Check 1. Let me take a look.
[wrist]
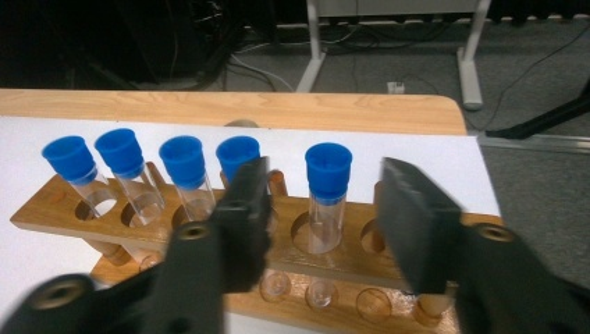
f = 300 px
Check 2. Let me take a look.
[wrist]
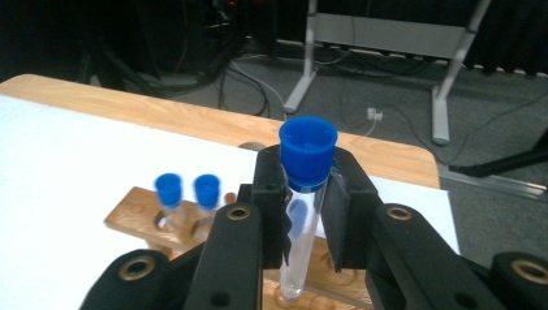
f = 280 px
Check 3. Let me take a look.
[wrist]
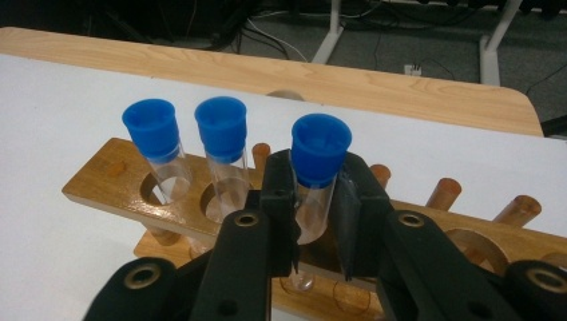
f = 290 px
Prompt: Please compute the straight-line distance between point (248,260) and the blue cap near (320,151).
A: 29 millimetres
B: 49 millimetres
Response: A: 29 millimetres

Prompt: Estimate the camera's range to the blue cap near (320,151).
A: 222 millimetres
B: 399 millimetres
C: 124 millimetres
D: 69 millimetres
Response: D: 69 millimetres

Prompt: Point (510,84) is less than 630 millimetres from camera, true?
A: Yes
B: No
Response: B: No

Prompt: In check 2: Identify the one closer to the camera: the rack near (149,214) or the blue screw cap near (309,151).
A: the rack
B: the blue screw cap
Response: B: the blue screw cap

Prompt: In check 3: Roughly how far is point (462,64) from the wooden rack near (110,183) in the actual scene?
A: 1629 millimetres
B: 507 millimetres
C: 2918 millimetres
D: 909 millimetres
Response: A: 1629 millimetres

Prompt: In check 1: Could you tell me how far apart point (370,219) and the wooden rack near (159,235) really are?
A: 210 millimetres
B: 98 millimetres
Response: B: 98 millimetres

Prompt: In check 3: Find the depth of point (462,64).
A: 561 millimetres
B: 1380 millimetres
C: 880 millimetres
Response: B: 1380 millimetres

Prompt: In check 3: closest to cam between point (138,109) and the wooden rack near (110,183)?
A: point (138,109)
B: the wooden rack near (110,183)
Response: A: point (138,109)

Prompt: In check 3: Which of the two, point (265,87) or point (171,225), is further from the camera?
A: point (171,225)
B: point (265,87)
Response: B: point (265,87)

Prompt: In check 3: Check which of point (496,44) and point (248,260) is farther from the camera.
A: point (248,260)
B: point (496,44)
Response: B: point (496,44)

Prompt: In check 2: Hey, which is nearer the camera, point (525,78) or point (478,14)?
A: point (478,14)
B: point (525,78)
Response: A: point (478,14)

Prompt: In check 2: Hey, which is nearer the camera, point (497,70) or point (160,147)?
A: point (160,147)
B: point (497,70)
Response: A: point (160,147)

